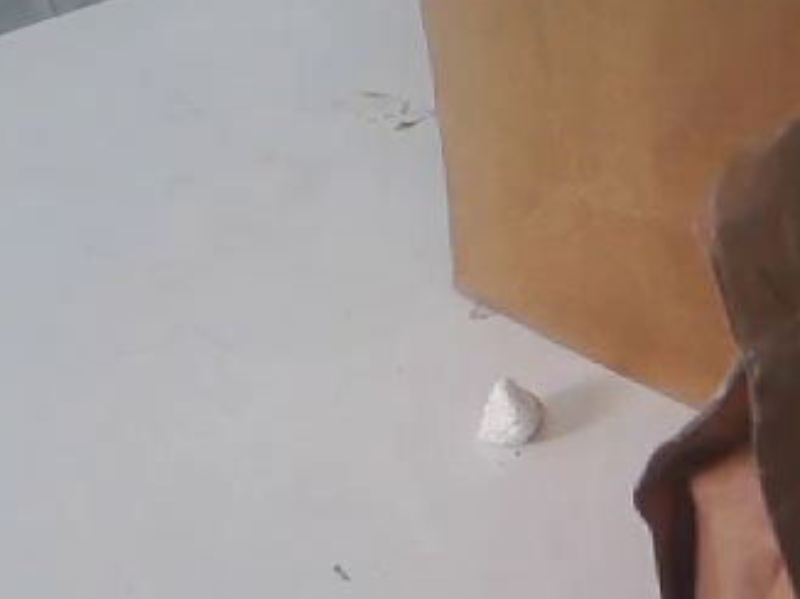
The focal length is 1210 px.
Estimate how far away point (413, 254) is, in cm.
44.2
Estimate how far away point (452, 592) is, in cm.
31.6
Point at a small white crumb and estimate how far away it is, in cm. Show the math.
Position in the image: (514, 413)
Edge pixels: (502, 446), (522, 388)
Apparent size = sqrt((522 - 502)^2 + (446 - 388)^2) = 61 px
Physical size ≈ 1.8 cm
Depth = focal length * physical size / apparent size = 1210 * 1.8 / 61 = 35.7 cm
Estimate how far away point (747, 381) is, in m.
0.143
